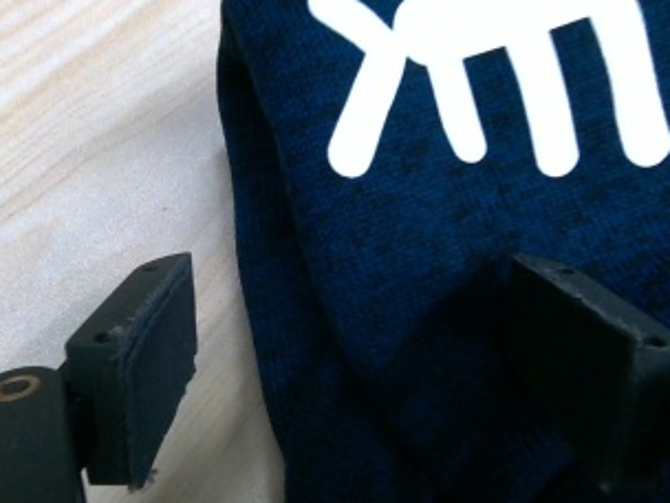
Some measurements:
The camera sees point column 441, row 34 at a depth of 10.7 cm.
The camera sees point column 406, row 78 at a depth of 10.1 cm.
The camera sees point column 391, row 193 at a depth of 9.6 cm.
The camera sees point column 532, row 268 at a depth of 9.2 cm.
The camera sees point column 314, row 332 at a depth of 10.1 cm.
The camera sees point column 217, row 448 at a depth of 11.4 cm.
